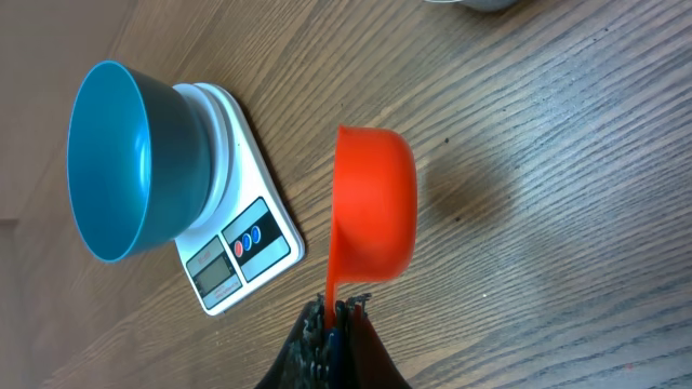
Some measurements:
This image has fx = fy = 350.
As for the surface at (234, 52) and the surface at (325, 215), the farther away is the surface at (234, 52).
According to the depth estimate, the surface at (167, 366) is 43.4 cm from the camera.
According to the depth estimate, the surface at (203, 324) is 38.7 cm from the camera.
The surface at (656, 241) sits 16.9 cm from the camera.
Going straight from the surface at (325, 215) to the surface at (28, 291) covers 86.8 cm.
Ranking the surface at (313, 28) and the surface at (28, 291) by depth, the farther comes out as the surface at (28, 291).
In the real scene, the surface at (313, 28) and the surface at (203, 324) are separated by 32.6 cm, point to point.
